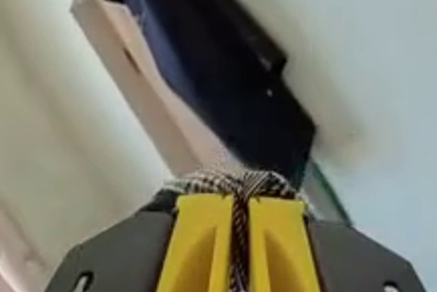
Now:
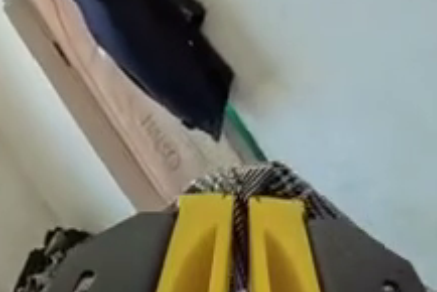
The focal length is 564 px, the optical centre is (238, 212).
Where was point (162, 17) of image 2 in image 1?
[236, 59]
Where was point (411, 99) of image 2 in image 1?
out of view
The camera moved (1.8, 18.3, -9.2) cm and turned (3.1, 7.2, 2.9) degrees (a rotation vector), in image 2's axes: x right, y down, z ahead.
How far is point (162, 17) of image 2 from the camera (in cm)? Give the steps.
Same point in image 1: (236, 59)
Lens distortion: too large to triangulate
Depth ≈ 110.8 cm
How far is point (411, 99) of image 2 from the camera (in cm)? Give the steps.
Same point in image 1: out of view, so can't triangulate
Depth ≈ 90.5 cm
